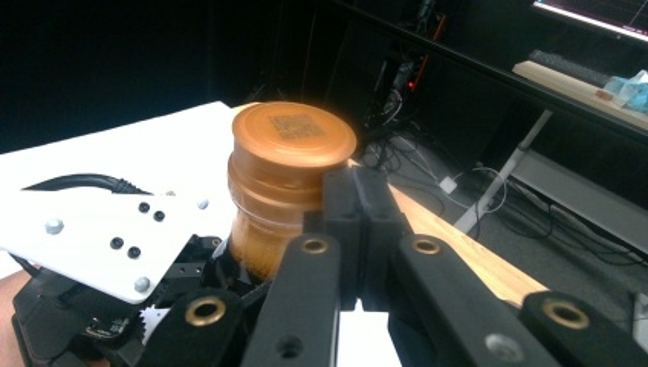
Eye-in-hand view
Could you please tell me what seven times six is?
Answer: It's forty-two.
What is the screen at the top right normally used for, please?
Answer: Displaying information from a computer.
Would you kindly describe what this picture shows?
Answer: A black gripper is beside a shiny orange-brown container with a square printed code on its lid, with a white surface, cables on the floor and a desk with a screen in the background.
Which one is more in the foreground, the copper-coloured cap at (x=292, y=136) or the spot at pixel (x=480, y=124)? Tell me briefly.
Answer: Should be the copper-coloured cap at (x=292, y=136).
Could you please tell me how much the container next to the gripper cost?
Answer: Sorry, the photo can't show its price.
